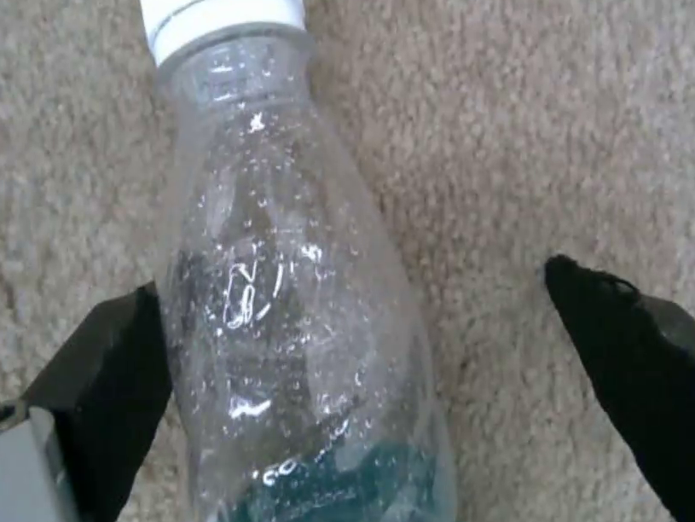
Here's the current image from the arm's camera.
How far back from the lens is the spot at 204,0?
(1) 16 centimeters (2) 9 centimeters (3) 27 centimeters
2

How far back from the lens is the spot at 83,478?
(1) 7 centimeters (2) 14 centimeters
1

How far back from the lens is the spot at 576,298?
(1) 5 centimeters (2) 11 centimeters
2

How far back from the lens is the spot at 375,12?
(1) 12 centimeters (2) 18 centimeters
1

How far back from the lens is the spot at 223,48?
(1) 9 centimeters (2) 20 centimeters
1

How far back from the lens is the spot at 473,218?
(1) 12 centimeters (2) 25 centimeters
1

camera to the spot at 146,331 distance pls
(1) 18 centimeters (2) 10 centimeters
2

distance the spot at 473,218 and the spot at 204,0
(1) 5 centimeters (2) 8 centimeters
2

